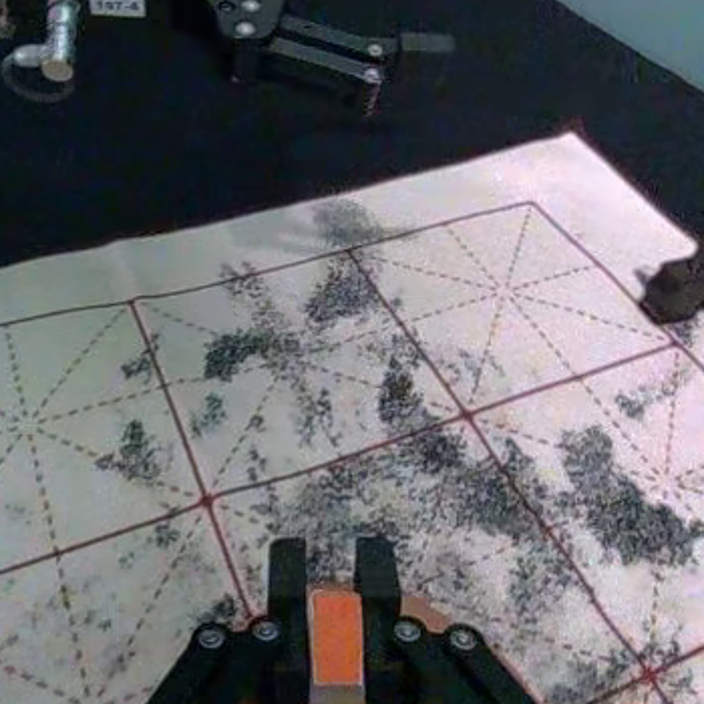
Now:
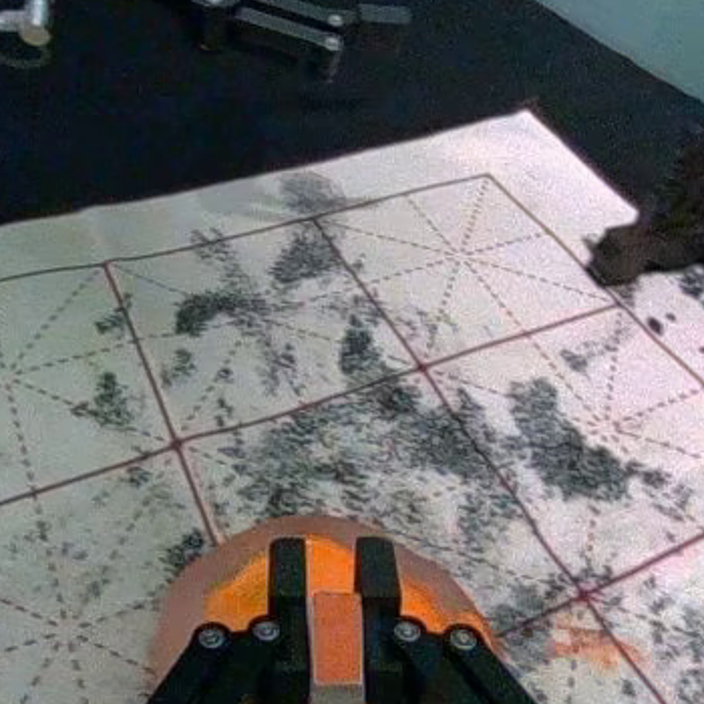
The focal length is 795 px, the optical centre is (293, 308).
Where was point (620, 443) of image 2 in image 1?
[682, 500]
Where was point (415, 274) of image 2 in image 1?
[457, 311]
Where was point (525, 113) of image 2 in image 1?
[571, 136]
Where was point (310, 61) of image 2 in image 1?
[348, 93]
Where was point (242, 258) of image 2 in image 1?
[274, 295]
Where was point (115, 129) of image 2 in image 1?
[142, 157]
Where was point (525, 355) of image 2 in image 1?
[577, 400]
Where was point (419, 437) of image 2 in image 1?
[465, 493]
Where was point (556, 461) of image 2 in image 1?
[614, 521]
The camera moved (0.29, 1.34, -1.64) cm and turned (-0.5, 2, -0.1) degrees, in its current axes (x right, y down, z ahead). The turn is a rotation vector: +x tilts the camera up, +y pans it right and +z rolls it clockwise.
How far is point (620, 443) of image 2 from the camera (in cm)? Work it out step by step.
In image 1: (682, 500)
Lens distortion: small
Without the rotation = (682, 500) rotated by (0.5, -2, 0.1) degrees = (647, 490)
Disparity in y = 490 - 443 = 47 px
Pixels from centre = 490 - 308 = 182 px
Depth = (focal length · move down - pixels from centre · move ahead) / disparity = (795 · 1.34 - 182 · (-1.64)) / 47 = (1065.3 - (-298.48)) / 47 = 1363.78 / 47 = 29.0 cm
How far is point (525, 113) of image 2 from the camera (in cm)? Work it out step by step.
In image 1: (571, 136)
Lens distortion: small
Without the rotation = (571, 136) rotated by (0.5, -2, 0.1) degrees = (541, 131)
Disparity in y = 131 - 113 = 18 px
Pixels from centre = 131 - 308 = -177 px
Depth = (focal length · move down - pixels from centre · move ahead) / disparity = (795 · 1.34 - (-177) · (-1.64)) / 18 = (1065.3 - 290.28) / 18 = 775.02 / 18 = 43.1 cm
